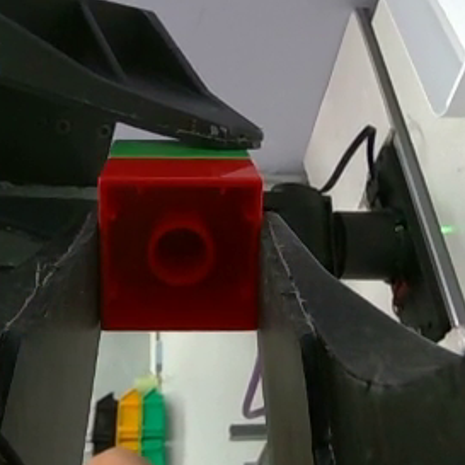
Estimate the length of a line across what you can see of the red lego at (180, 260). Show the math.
Real size: about 3.9 cm
Edge pixels: (180, 149), (180, 329)
Size in pixels = 329 - 149 = 180 px
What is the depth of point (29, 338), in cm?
8.1
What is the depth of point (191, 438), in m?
2.293
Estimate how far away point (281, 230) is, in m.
0.126
